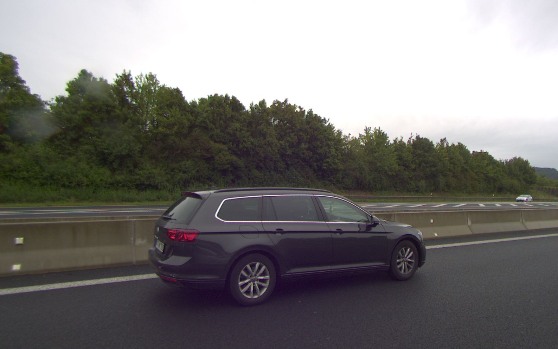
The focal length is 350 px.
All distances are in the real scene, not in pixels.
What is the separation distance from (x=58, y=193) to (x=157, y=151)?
11.4 metres

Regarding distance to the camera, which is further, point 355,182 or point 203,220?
point 355,182

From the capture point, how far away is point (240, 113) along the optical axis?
138ft

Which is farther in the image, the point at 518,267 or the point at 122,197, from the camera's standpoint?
the point at 122,197

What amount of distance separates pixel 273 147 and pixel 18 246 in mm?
41227

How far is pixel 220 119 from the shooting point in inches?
1572

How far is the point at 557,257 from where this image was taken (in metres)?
7.62

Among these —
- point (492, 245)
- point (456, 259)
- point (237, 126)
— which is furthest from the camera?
point (237, 126)

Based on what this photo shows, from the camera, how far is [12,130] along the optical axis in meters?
33.4

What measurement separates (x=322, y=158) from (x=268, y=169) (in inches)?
371

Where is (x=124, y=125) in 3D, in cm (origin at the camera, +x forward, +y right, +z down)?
(3312, -1461, -443)

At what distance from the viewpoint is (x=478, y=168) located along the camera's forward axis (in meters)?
79.2

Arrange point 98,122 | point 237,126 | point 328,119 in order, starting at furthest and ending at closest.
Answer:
1. point 328,119
2. point 237,126
3. point 98,122

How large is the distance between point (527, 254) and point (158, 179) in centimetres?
3172

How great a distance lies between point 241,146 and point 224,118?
4230 millimetres

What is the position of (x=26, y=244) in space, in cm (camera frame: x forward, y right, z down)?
(577, -421, 112)

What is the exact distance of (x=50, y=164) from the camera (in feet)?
96.3

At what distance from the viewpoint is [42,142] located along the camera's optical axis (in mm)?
31410

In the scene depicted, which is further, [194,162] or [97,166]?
[194,162]

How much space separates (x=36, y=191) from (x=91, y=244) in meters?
26.9

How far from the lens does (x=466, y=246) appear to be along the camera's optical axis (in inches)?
346

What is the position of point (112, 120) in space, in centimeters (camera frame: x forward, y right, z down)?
(3473, -1657, -509)

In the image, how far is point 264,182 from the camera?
41.9m
